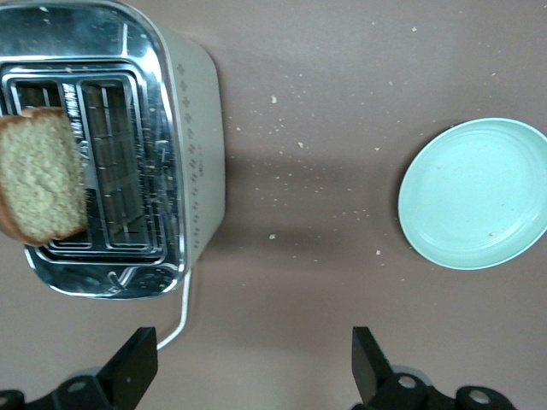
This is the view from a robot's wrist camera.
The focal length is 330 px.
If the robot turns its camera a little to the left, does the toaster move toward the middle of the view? yes
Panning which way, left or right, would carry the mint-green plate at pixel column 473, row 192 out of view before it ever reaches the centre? left
